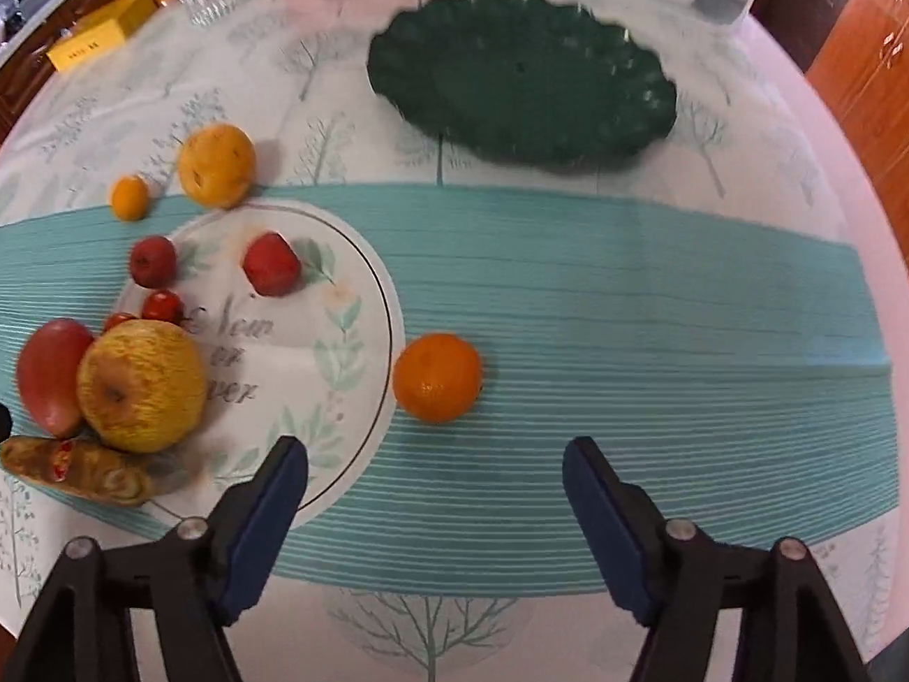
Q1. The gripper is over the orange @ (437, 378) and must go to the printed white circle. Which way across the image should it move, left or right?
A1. left

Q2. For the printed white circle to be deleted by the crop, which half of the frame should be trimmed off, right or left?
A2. left

